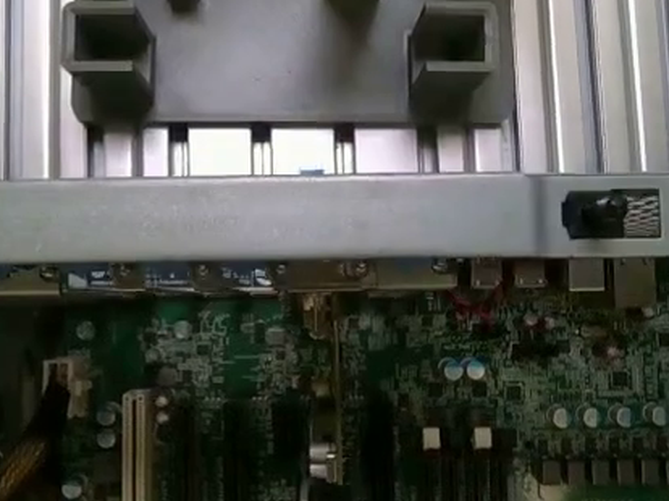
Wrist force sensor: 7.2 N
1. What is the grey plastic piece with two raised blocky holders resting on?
A ridged metallic surface
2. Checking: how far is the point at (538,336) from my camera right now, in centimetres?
27.7 centimetres.
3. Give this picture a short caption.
Open computer chassis on a ridged metal surface
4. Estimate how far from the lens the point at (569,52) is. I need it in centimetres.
31.8 centimetres.
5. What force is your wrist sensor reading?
7.2 N
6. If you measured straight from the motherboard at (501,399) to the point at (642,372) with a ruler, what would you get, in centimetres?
6.2 centimetres.
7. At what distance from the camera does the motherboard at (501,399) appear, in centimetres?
27.5 centimetres.
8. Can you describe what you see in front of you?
I see a green circuit board with slots and capacitors beside a grey metal bar, with a grey plastic piece on a ridged metallic surface beyond it.
